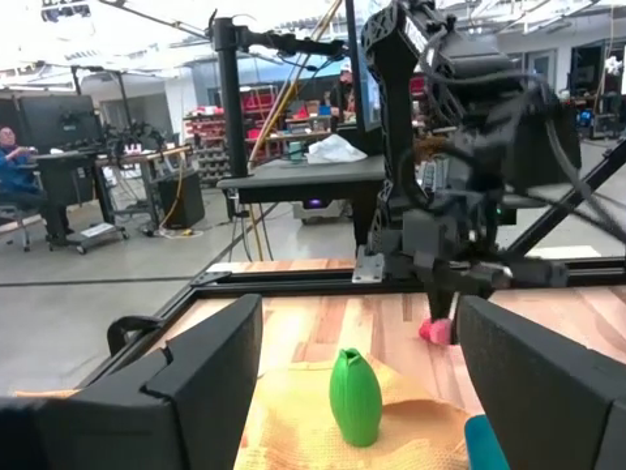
distance the surface at x=530, y=45 to the surface at x=377, y=149 (mm): 4484
range to the surface at x=249, y=398 (mm): 94
the surface at x=189, y=38 depth estimate (mm): 4975
the surface at x=518, y=332 depth estimate (mm): 80
estimated 3D distance, the surface at x=249, y=398 to the surface at x=507, y=93 (mm): 357
the surface at x=507, y=93 depth (mm): 357
nearest pick (the surface at x=530, y=45, the surface at x=609, y=333): surface at x=609, y=333
the surface at x=377, y=149 depth from viewpoint (mm): 1239
